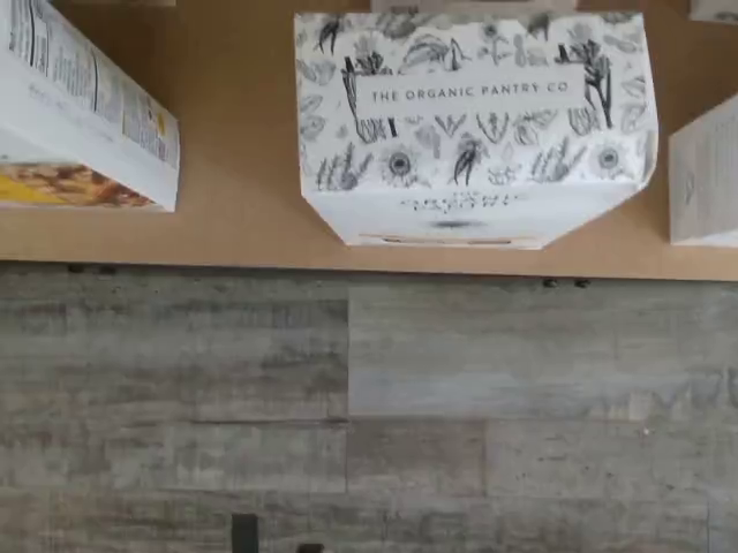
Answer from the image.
need distance the surface at <427, 163> to the surface at <203, 501>
I need it in centimetres. Roughly is fine.
Answer:
35 cm
need distance the surface at <27, 107> to the surface at <98, 77>
I need it in centimetres. Roughly is fine.
Answer:
6 cm
need distance the surface at <484, 143> to the surface at <330, 479>
I need it in centimetres. Roughly is fine.
Answer:
32 cm
Tell me the distance from the viewpoint to the surface at <330, 479>. I need it in centimetres. Roughly is fine.
Answer:
49 cm
Give me the depth of the surface at <427, 163>. I need it in centimetres. Roughly is fine.
Answer:
24 cm
